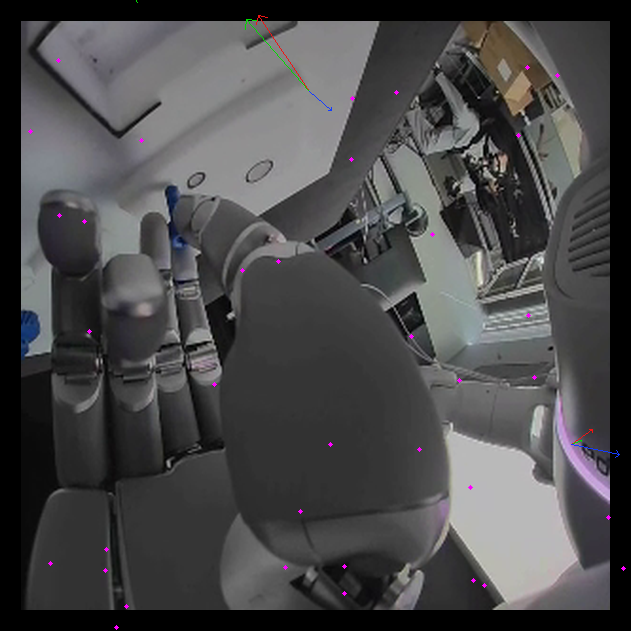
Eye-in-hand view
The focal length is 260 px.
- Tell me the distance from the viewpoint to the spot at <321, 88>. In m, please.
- Around 0.130 m.
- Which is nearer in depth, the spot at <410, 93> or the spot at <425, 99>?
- The spot at <410, 93>.
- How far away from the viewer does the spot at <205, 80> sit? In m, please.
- Around 0.078 m.
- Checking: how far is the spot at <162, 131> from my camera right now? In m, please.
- Around 0.086 m.
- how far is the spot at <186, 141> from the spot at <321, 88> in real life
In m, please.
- Around 0.085 m.
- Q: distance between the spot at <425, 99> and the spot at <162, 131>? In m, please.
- Around 2.997 m.
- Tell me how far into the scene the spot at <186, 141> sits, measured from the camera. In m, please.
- Around 0.098 m.
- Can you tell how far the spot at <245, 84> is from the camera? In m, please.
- Around 0.093 m.
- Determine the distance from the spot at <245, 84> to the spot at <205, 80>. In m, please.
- Around 0.021 m.
